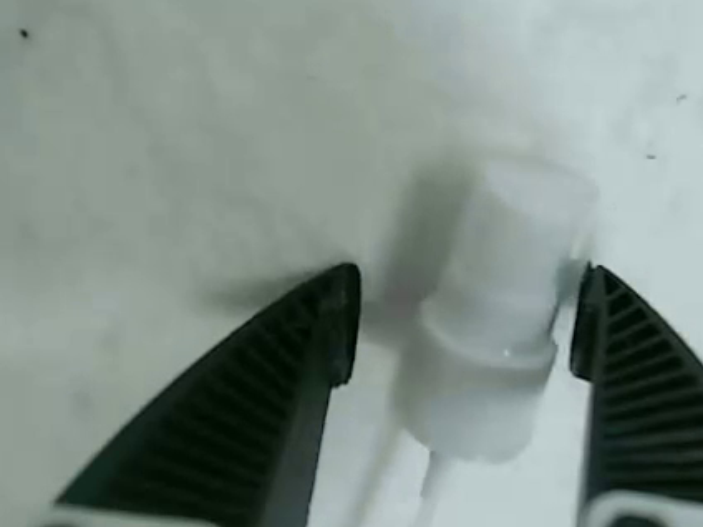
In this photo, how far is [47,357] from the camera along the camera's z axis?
0.467 ft

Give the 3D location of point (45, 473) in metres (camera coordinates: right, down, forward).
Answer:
(-0.058, 0.040, 0.152)

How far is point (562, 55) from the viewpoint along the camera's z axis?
124mm

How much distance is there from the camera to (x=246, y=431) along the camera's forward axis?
3.96 inches

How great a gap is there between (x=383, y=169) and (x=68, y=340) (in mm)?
64

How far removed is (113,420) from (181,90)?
0.213 feet

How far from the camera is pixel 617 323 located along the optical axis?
0.372 feet

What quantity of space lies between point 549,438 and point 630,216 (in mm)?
50

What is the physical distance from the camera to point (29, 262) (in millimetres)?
134

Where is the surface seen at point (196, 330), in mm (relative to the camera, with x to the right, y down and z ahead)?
(-28, 12, 142)

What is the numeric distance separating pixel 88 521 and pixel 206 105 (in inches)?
2.63

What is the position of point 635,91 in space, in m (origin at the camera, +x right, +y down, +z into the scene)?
(0.050, -0.030, 0.127)

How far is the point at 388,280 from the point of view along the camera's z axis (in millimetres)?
141

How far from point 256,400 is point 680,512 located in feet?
0.182

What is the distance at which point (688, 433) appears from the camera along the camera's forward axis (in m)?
0.092

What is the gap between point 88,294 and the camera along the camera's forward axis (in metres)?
0.138

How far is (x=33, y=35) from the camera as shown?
118mm
